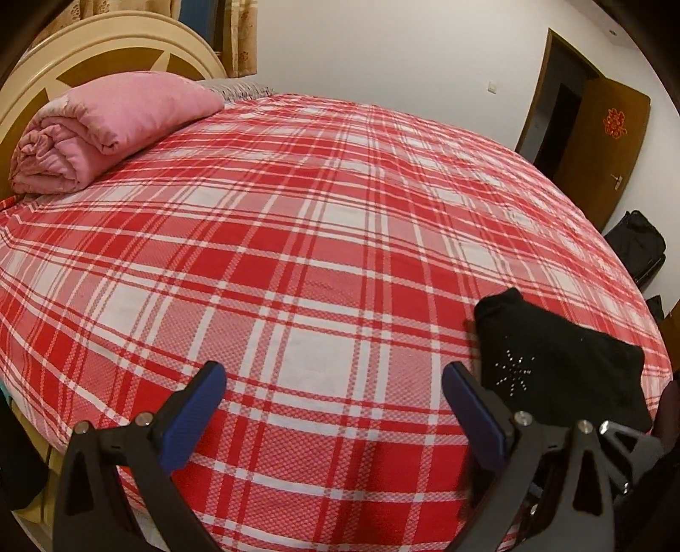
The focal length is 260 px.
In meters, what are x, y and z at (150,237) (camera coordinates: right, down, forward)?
(-0.188, -0.054, 0.218)

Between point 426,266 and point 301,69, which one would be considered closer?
point 426,266

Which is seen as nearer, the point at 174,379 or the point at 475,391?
the point at 475,391

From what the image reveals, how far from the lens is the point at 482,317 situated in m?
0.189

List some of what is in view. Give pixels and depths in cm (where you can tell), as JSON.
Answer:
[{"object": "red plaid sheet", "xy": [297, 237], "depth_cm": 24.2}, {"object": "cream headboard", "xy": [106, 51]}]

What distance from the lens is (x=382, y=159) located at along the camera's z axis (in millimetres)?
450

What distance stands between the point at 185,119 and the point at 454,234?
675mm

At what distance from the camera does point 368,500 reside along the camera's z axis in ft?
0.382

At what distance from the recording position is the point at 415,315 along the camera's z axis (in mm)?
200

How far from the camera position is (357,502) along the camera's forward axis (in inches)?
4.55

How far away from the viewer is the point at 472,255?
10.96 inches

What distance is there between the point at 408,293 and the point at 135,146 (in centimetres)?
56.0

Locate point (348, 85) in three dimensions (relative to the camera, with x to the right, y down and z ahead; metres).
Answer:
(0.115, -1.461, 1.442)

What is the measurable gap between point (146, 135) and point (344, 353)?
1.836 ft

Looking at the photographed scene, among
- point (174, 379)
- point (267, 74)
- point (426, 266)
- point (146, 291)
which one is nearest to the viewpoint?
point (174, 379)

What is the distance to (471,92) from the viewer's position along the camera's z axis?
1.504m

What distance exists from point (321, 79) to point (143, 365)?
77.36 inches

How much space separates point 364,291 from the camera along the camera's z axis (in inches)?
8.20
